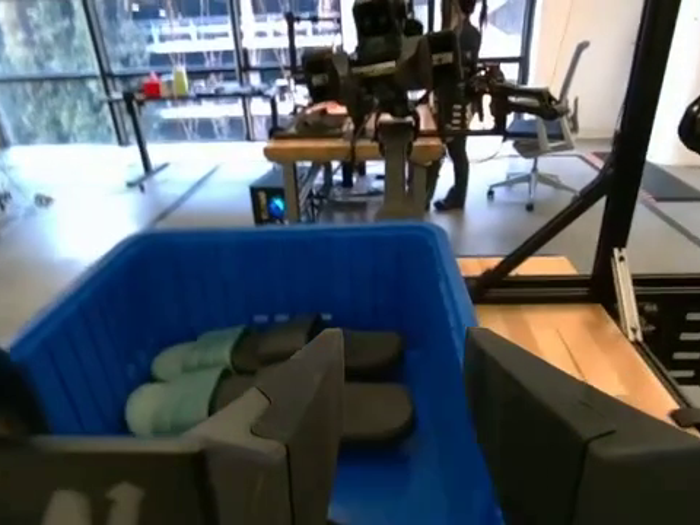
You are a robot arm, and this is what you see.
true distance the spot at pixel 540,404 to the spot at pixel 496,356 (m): 0.018
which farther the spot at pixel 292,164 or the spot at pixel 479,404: spot at pixel 292,164
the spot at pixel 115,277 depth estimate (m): 0.599
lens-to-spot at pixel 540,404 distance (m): 0.068
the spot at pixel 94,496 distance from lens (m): 0.035
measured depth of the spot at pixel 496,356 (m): 0.086
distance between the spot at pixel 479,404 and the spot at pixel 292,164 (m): 2.130
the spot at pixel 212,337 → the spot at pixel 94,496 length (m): 0.661
